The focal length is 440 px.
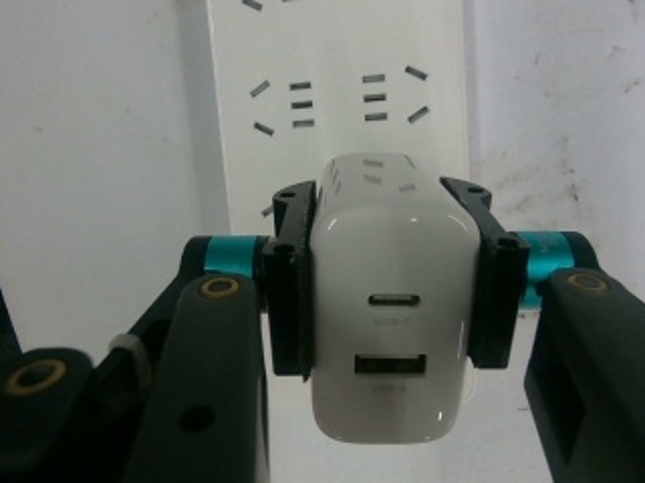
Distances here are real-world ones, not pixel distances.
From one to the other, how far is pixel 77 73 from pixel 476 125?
0.172 meters

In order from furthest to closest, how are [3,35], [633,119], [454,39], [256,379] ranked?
[3,35] > [633,119] > [454,39] > [256,379]

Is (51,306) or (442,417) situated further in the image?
(51,306)

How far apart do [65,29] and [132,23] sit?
31mm

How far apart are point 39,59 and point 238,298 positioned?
188 mm

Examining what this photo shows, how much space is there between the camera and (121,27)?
18.8cm

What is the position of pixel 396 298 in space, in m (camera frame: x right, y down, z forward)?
(0.014, 0.011, 0.083)

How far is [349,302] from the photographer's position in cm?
8.4

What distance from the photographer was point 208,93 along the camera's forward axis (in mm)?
187

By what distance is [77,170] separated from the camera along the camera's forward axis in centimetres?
20.1

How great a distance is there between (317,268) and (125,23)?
165 millimetres

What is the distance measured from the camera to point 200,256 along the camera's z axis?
0.088 m

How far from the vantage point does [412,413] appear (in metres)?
0.092

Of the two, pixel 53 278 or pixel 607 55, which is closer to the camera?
pixel 607 55

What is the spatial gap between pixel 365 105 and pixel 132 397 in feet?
0.384

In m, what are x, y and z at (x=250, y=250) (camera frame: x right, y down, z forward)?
(-0.014, 0.002, 0.088)

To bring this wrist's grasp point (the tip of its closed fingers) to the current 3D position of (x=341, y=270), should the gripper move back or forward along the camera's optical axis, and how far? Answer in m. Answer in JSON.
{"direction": "back", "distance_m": 0.030}

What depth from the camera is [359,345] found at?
0.286ft

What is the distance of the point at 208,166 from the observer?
7.54 inches

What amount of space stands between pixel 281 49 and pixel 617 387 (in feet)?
0.456

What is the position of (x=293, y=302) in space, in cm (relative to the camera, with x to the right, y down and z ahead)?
(-0.5, 1.2, 8.3)

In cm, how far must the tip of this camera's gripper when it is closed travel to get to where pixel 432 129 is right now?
6.1

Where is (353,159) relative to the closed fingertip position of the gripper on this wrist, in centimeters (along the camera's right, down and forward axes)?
(-0.6, -2.8, 0.3)

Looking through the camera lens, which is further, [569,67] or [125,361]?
[569,67]

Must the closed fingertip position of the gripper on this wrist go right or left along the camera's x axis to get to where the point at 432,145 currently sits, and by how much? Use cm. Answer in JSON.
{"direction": "right", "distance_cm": 2.4}

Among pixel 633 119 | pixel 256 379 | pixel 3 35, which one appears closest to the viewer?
pixel 256 379

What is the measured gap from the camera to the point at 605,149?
0.166 metres
